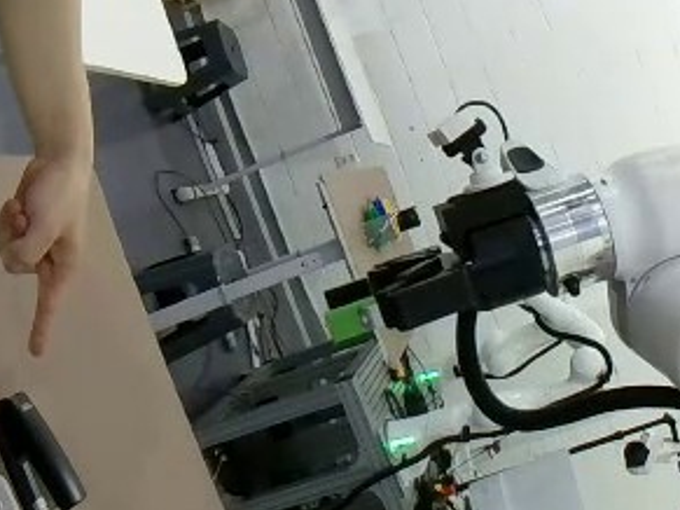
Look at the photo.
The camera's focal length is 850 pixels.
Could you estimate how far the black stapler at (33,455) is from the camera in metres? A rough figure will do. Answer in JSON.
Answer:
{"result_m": 0.7}
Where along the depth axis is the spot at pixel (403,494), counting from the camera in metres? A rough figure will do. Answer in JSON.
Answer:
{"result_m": 2.6}
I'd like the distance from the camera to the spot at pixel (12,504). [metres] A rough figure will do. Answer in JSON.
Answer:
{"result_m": 0.6}
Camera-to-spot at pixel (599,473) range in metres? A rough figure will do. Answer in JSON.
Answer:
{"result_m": 3.6}
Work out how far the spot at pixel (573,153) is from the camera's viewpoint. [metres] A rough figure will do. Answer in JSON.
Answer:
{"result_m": 4.0}
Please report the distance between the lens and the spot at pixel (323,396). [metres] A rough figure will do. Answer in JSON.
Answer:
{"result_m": 2.5}
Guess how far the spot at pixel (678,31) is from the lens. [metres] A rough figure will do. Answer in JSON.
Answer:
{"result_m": 3.8}
